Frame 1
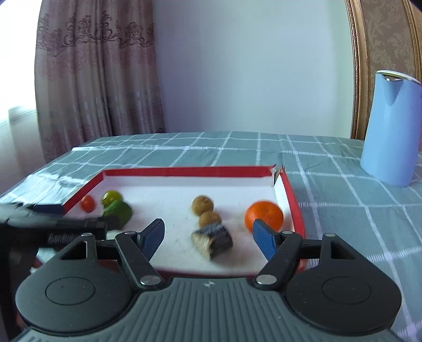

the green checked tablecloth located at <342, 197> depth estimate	11 inches
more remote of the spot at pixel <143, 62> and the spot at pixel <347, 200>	the spot at pixel <143, 62>
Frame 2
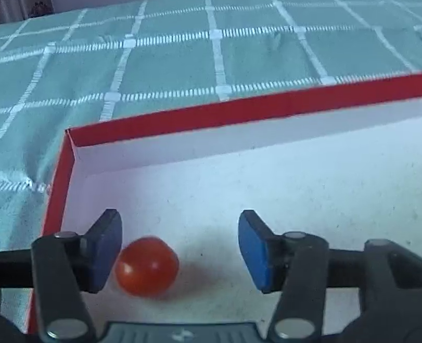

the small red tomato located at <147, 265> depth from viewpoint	6 inches
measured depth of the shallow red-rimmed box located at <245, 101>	9 inches
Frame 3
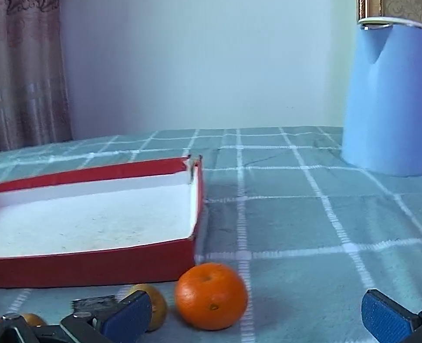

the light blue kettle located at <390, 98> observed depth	16 inches
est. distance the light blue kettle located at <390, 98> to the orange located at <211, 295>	15 inches
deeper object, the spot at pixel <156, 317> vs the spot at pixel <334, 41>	the spot at pixel <334, 41>
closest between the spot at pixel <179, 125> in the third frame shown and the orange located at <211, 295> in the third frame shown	the orange located at <211, 295> in the third frame shown
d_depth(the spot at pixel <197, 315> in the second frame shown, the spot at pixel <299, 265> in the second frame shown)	3 inches
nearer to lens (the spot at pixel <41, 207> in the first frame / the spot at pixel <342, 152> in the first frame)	the spot at pixel <41, 207> in the first frame
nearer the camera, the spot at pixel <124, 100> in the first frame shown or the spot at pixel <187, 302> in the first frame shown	the spot at pixel <187, 302> in the first frame shown
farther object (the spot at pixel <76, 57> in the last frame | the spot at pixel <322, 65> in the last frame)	the spot at pixel <76, 57> in the last frame
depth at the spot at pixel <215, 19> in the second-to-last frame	17 inches
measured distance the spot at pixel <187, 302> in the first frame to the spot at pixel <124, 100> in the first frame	48 inches
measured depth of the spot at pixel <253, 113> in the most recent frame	47 inches
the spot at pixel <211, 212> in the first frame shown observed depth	9 inches
